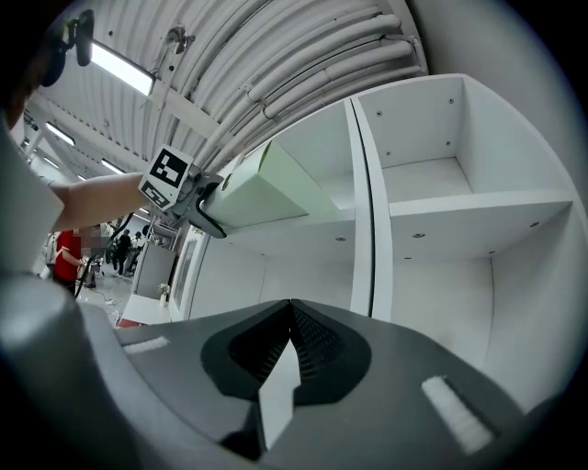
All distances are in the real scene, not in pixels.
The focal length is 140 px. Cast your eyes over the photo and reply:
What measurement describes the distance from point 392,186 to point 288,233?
1.167ft

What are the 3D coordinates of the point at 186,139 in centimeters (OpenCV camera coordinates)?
(-148.0, -130.6, 139.5)

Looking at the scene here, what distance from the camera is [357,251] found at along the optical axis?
0.400 feet

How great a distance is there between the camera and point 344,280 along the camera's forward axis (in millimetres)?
335

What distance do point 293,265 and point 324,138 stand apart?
1.321ft

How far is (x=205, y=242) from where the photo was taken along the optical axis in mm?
355

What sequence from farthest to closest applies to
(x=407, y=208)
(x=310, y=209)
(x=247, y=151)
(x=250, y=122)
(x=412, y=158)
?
(x=247, y=151) > (x=250, y=122) > (x=412, y=158) > (x=310, y=209) > (x=407, y=208)

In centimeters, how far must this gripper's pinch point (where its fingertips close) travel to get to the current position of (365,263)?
7.6

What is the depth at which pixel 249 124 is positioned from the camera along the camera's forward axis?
872 mm

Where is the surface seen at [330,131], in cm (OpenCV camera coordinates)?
(10.1, -28.2, 32.5)

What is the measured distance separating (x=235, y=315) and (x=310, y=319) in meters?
0.046

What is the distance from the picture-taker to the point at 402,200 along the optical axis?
31.7 cm

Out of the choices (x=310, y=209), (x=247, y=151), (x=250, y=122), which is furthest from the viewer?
(x=247, y=151)

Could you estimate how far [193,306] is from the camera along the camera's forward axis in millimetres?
303

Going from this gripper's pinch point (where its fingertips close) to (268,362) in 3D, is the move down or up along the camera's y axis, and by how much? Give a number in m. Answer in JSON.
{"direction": "down", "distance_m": 0.040}

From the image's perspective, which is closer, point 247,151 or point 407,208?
point 407,208

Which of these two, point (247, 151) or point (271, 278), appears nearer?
point (271, 278)

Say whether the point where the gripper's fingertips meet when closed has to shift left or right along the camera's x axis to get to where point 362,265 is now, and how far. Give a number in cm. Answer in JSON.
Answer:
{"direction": "right", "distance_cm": 6.9}

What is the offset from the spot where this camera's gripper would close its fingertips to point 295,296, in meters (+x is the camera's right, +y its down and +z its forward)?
(0.012, 0.141, 0.296)

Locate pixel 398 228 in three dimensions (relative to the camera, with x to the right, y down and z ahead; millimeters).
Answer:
(113, -6, 129)

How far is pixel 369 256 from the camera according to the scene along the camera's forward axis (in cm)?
11.4

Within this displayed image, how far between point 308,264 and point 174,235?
3247 millimetres

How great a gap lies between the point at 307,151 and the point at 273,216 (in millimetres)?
322

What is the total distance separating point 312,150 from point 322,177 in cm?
12.7

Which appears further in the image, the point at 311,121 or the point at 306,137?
the point at 306,137

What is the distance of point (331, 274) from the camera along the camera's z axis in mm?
361

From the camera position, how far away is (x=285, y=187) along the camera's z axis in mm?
144
